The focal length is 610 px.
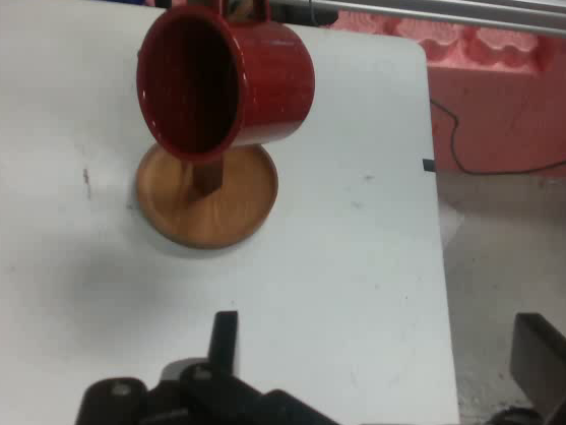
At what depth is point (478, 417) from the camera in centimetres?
117.3

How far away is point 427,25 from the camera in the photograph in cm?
119.4

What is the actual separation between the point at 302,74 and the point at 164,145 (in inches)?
4.23

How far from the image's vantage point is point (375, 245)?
25.33 inches

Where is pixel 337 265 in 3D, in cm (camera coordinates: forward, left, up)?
(62.6, -5.6, -5.4)

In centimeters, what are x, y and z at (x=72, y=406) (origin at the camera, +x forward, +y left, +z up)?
(52.5, 18.0, -16.6)

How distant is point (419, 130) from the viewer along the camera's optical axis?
73.8 centimetres

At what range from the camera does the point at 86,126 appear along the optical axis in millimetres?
692

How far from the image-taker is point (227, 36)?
372mm

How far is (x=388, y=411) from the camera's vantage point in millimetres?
550

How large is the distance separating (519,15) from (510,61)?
226 millimetres

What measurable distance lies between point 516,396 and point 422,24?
0.74 metres

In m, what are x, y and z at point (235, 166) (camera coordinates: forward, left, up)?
(0.659, 0.051, 0.050)

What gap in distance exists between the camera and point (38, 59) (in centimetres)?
73.9

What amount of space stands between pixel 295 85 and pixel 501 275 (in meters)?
1.07

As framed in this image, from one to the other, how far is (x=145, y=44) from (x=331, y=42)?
43.5cm

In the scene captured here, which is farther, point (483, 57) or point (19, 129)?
point (483, 57)

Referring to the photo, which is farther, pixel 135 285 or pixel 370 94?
pixel 370 94

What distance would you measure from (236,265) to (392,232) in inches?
6.73

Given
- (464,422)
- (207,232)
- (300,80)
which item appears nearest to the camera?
(300,80)

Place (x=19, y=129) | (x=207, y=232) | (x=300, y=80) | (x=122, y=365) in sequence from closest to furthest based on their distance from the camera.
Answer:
(x=300, y=80), (x=122, y=365), (x=207, y=232), (x=19, y=129)

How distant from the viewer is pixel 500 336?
1276mm
